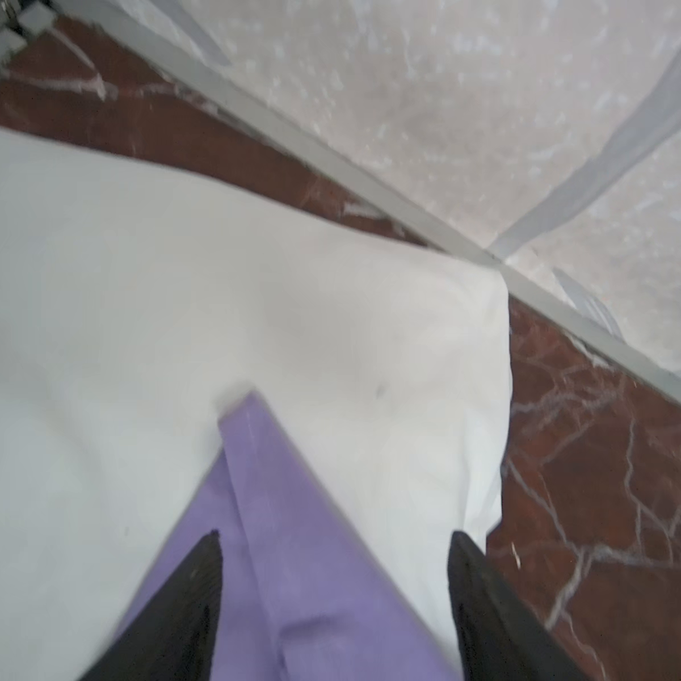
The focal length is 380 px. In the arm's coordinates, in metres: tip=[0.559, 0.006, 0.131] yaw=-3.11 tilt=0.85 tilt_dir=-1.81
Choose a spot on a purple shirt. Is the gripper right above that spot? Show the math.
Purple shirt: pixel (315, 616)
Spot straight below the gripper: (275, 528)
Error right in the image ≈ 0.020 m
Error up in the image ≈ -0.033 m
Image right, in the arm's axes = (cos(yaw), sin(yaw)) = (cos(-3.11), sin(-3.11)) = (-1.000, -0.032)
Image up, in the arm's axes = (-sin(yaw), cos(yaw)) = (0.032, -1.000)
Move = error right × image right + error up × image up = 0.020 × (-1.000, -0.032) + (-0.033) × (0.032, -1.000) = (-0.021, 0.032) m
Target = tip + move = (0.559, 0.006) + (-0.021, 0.032) = (0.538, 0.038) m
Length of the move = √((-0.021)² + 0.032²) = 0.038 m
Lined up (within 0.02 m)? 0.038 ≥ 0.02, so no
